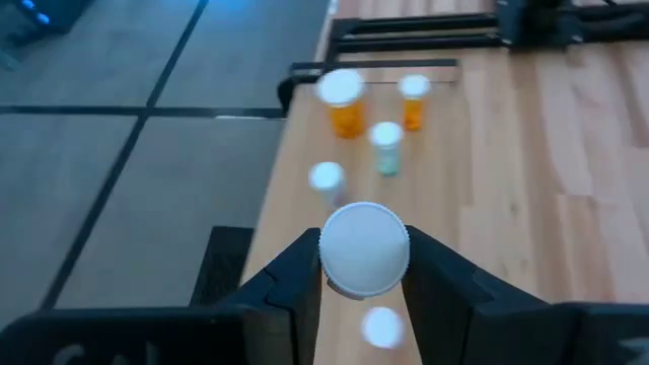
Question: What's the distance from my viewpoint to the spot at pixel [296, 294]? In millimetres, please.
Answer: roughly 64 millimetres

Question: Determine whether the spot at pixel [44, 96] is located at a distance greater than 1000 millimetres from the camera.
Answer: yes

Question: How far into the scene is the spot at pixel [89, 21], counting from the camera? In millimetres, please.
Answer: roughly 2653 millimetres

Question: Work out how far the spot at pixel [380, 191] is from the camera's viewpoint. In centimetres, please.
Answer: roughly 34.4 centimetres

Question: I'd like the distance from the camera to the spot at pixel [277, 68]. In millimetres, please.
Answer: roughly 1983 millimetres

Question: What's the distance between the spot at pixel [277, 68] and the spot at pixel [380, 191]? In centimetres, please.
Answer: roughly 182.4 centimetres

